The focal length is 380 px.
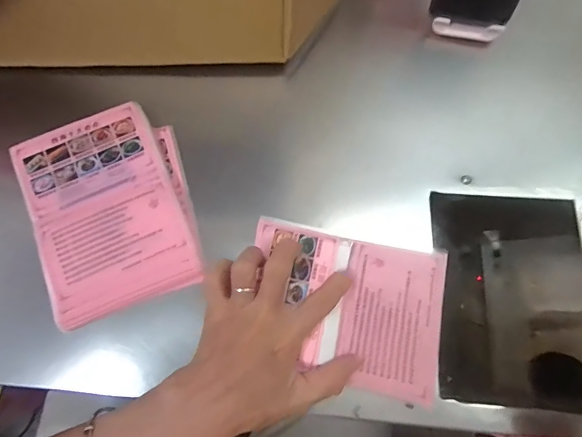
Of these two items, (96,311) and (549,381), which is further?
(549,381)

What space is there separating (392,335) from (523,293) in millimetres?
260

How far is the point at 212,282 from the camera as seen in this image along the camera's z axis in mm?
306

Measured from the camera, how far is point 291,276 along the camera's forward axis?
32.2 centimetres

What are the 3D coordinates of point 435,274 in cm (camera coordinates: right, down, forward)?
(11.9, 4.7, 32.5)

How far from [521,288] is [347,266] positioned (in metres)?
0.280

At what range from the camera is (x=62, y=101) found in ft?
1.627

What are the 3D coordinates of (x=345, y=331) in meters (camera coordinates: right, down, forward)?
(0.044, 0.092, 0.317)

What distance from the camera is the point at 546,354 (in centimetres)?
43.5

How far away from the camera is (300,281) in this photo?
320 mm

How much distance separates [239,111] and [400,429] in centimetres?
81.7

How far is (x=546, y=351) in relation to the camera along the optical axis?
43.5 cm

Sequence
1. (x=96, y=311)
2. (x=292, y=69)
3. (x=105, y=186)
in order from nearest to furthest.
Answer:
(x=96, y=311) → (x=105, y=186) → (x=292, y=69)

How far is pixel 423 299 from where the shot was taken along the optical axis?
0.320m

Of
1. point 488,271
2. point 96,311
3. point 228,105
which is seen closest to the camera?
point 96,311

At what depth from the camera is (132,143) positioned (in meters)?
0.350

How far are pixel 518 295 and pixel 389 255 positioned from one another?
25.0cm

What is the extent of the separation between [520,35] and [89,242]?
60.4cm

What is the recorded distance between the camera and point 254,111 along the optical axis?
65.4 centimetres

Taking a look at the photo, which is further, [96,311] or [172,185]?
[172,185]

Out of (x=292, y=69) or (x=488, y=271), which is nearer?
(x=292, y=69)

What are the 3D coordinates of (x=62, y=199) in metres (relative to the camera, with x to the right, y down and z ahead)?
(-0.206, -0.017, 0.336)
